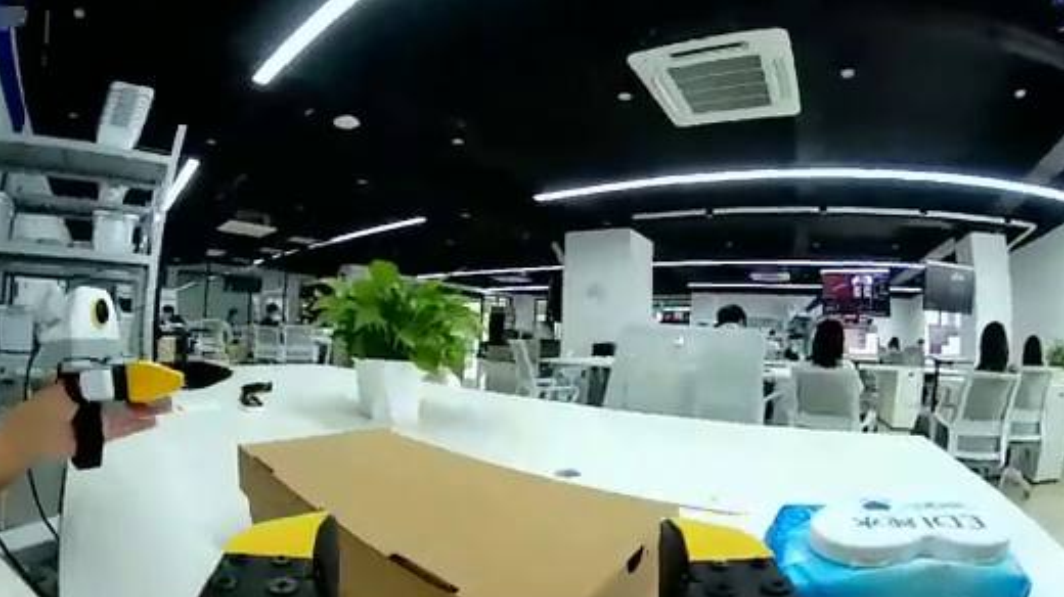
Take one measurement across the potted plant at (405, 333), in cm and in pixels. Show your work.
Actual size ≈ 26.1 cm
Edge pixels: (353, 357), (467, 306)
Size in the image = √((467 − 353)² + (357 − 306)²) = 125 px
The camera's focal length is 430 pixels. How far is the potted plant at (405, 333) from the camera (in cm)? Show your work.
Distance from the camera = focal length × actual size / size in the image = 430 × 26.1 / 125 = 89.8 cm
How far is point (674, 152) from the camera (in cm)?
327.6
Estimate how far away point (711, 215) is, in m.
4.717
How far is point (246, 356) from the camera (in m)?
5.448
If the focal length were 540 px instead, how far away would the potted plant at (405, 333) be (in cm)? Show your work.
Distance from the camera = focal length × actual size / size in the image = 540 × 26.1 / 125 = 112.8 cm
